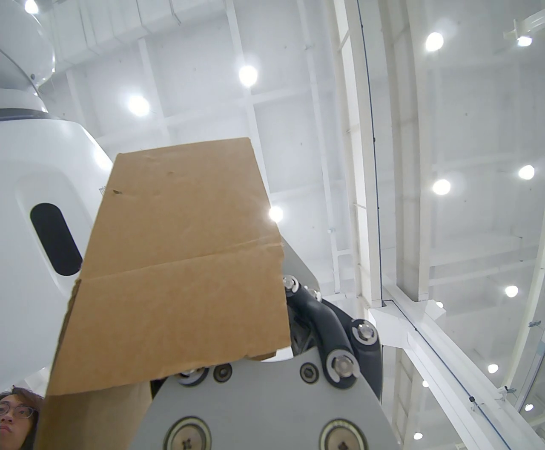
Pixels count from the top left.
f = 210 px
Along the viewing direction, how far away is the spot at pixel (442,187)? Approx. 4.38 m.
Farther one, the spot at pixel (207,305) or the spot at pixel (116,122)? The spot at pixel (116,122).
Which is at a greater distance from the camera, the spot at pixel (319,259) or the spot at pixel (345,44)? The spot at pixel (319,259).
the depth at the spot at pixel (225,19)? Approx. 4.25 m.
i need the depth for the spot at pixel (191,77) Approx. 4.59 m.
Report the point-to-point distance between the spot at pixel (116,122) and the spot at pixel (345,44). Approx. 5.27 m.
